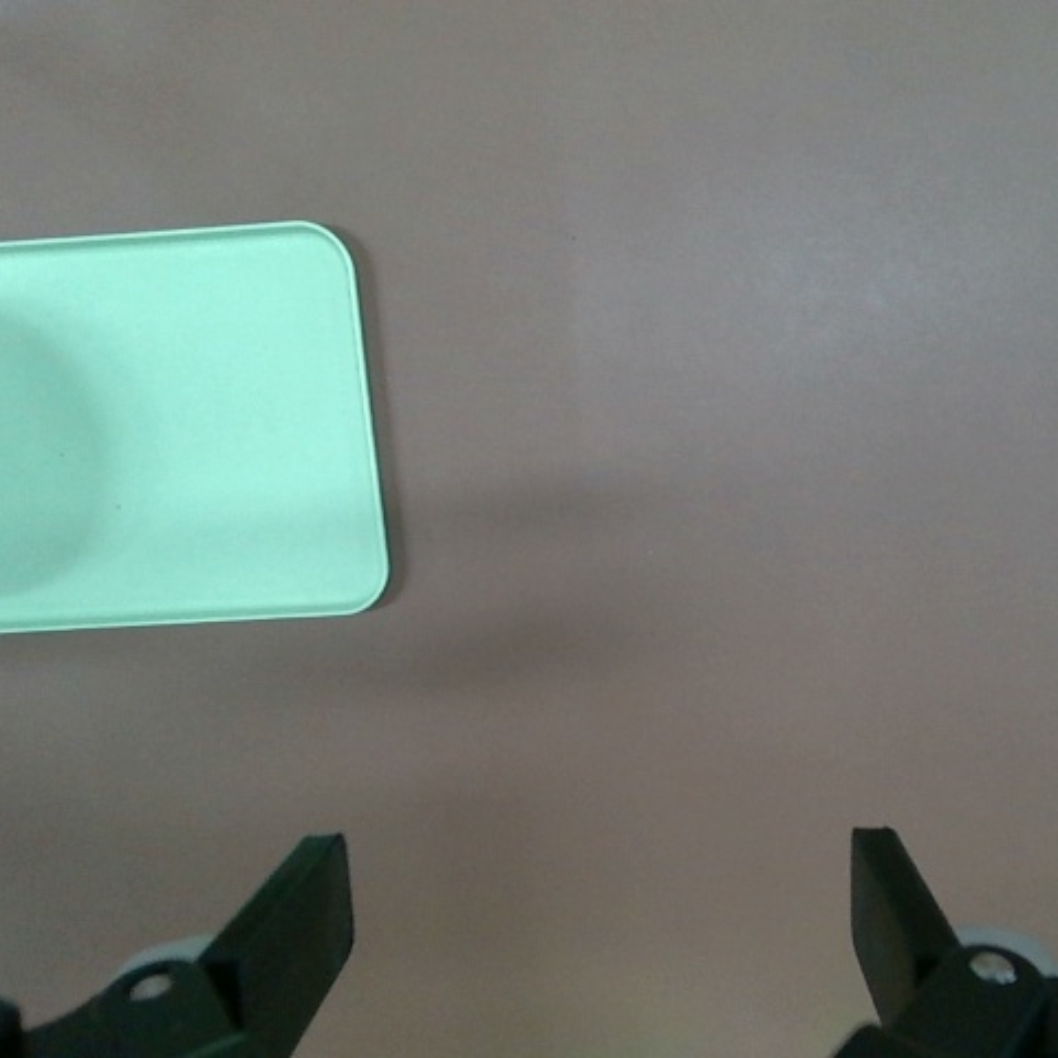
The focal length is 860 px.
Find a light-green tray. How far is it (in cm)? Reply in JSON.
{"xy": [159, 428], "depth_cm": 58.5}
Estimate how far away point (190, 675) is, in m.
0.620
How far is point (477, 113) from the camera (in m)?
0.546
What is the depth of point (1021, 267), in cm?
55.2
